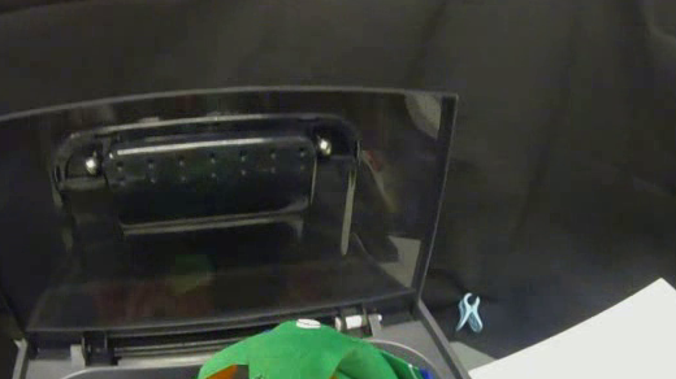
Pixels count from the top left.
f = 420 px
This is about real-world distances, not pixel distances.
Q: Report the point-to-point distance between pixel [573, 331] and pixel [463, 101].
A: 610 mm
Q: Find the distance between pixel [573, 331] and the camera.
A: 516 mm
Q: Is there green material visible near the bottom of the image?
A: Yes, green material is visible near the bottom of the image.
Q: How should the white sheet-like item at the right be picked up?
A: It should be grasped gently near an edge so that it does not crease or tear.
Q: Tell me: the pale clip at [467, 313] or pixel [268, 44], which is nearer the camera?
A: pixel [268, 44]
Q: How much distance lies between the pale clip at [467, 313] and pixel [182, 329], point to point?
A: 1181 mm
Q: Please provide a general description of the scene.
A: An open container or appliance with a raised, dark, glossy lid occupies the left and centre of the view, with colourful material at its opening. A small light blue clip-like object and a white, sheet-like item lie to the right against a dark background.
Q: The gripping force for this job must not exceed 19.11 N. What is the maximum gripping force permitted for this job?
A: The maximum permitted gripping force is 19.11 N.
